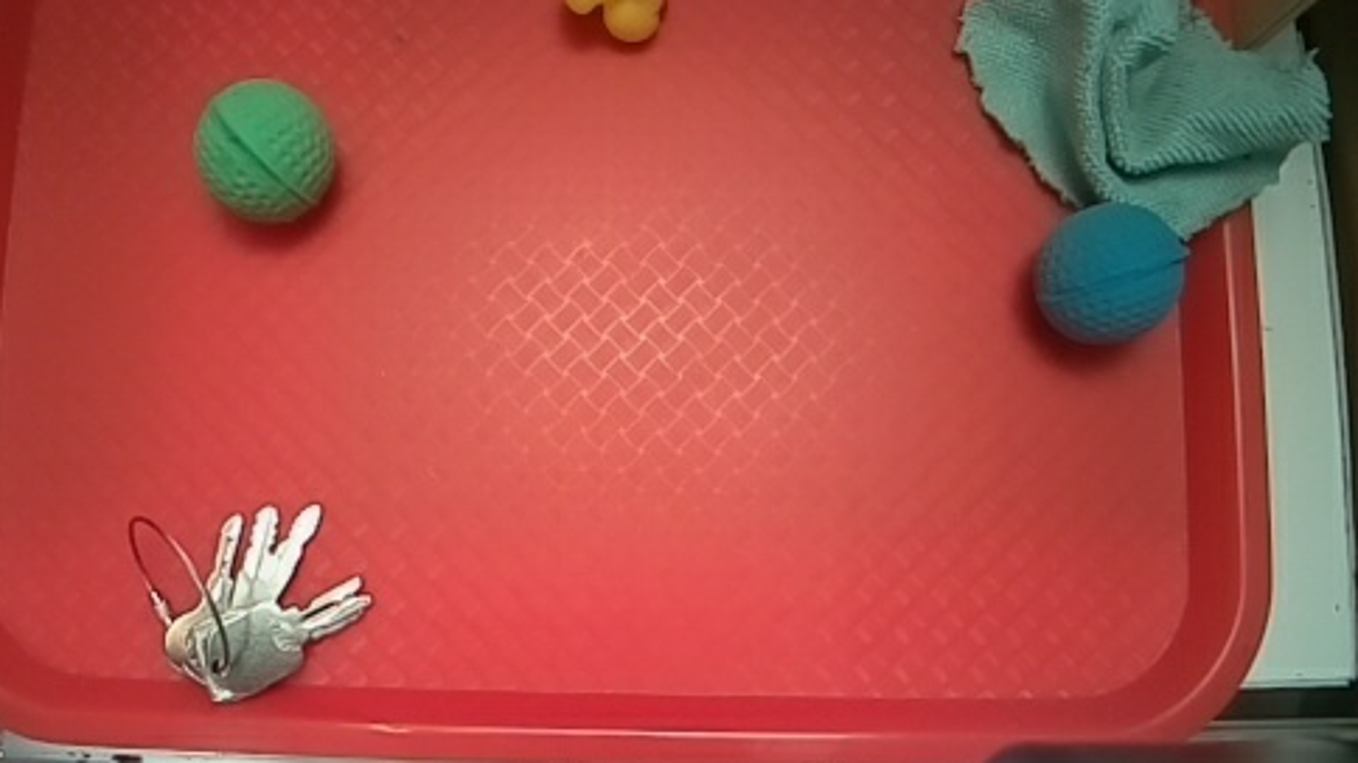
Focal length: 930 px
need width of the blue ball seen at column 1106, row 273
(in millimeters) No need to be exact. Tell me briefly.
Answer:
About 40mm, judging by the image.
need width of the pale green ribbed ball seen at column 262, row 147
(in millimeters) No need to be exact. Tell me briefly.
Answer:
About 39mm, judging by the image.
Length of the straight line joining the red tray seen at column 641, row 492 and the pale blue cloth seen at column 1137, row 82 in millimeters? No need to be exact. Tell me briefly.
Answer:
Estimated: 199mm.
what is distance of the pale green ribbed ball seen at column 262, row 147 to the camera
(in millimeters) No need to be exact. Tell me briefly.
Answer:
Depth: 258mm.
